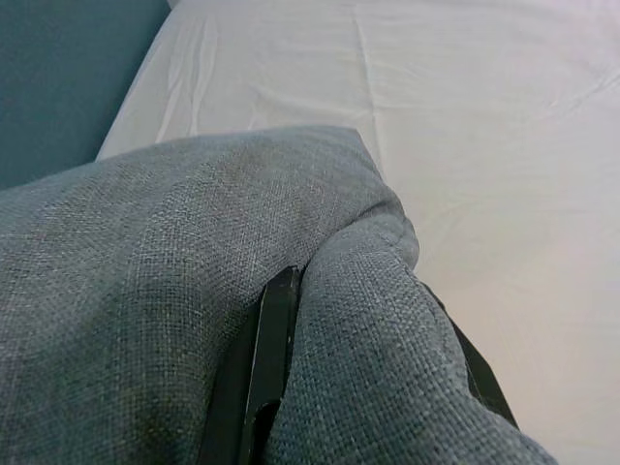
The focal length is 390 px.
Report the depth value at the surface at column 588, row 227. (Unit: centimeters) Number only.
30.0
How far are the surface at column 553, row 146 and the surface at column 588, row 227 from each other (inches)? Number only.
3.6
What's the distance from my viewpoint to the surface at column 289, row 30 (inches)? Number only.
23.3
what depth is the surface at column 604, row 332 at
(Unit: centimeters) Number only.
26.0
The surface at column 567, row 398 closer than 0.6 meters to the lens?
Yes.
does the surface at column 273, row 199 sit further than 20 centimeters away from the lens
No.
